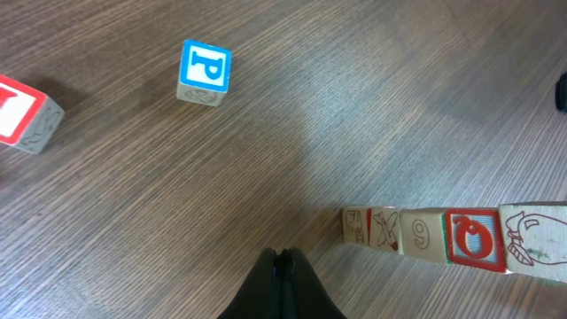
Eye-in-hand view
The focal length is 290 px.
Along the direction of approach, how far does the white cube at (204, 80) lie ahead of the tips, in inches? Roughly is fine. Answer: Moving straight along its axis, the tool tip reaches the level of the white cube at (204, 80) after 4 inches.
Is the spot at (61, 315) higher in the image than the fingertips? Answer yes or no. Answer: No.
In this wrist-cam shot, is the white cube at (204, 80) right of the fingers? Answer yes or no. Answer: No
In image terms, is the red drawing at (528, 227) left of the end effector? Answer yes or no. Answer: No
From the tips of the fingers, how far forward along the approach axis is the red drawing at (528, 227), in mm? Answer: The approach-axis offset between the TCP and the red drawing at (528, 227) is 29 millimetres.
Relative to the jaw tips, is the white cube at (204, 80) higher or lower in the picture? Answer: The white cube at (204, 80) is higher in the picture.
